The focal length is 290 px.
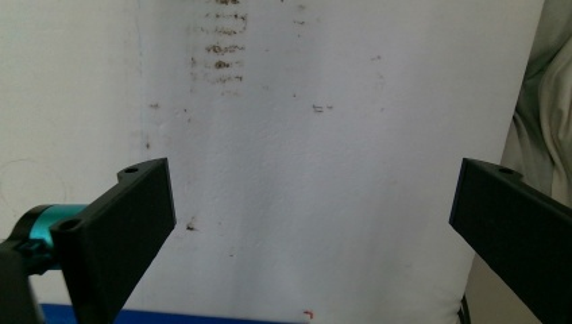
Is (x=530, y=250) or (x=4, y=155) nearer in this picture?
(x=530, y=250)

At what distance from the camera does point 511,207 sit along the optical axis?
78mm

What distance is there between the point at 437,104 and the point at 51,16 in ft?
0.974

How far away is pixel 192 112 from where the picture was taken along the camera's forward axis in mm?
227

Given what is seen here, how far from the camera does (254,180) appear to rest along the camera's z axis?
24.1cm

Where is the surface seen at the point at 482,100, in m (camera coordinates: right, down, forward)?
(0.160, -0.050, 0.237)

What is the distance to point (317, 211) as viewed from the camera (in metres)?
0.250

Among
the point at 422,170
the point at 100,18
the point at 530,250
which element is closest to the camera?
the point at 530,250

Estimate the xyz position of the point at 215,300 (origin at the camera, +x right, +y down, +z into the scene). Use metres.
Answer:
(-0.064, 0.125, 0.263)

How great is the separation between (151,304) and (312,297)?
14.5cm

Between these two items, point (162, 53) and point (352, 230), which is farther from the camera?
point (352, 230)

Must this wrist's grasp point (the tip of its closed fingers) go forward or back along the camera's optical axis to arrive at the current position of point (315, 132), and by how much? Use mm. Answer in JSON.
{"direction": "forward", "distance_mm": 122}

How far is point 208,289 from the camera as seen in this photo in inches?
10.26

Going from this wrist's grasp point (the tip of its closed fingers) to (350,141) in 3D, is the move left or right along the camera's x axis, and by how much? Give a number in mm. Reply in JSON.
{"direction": "right", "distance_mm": 42}

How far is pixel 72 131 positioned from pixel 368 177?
9.44 inches

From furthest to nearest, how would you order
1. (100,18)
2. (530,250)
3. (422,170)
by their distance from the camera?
(422,170) > (100,18) > (530,250)

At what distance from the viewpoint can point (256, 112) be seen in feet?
0.754

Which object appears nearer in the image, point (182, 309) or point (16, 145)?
point (16, 145)

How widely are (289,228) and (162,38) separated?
0.180 meters

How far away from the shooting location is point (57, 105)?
221mm

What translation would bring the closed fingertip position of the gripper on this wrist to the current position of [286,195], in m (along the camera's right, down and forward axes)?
(-0.009, 0.020, 0.132)

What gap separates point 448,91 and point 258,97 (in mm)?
152

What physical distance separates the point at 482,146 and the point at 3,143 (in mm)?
385

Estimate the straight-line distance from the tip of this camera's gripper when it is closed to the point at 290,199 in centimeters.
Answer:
13.5

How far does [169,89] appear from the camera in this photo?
0.223 meters

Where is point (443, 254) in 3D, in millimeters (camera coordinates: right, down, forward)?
(143, 84, 265)

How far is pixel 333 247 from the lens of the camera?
0.258 meters
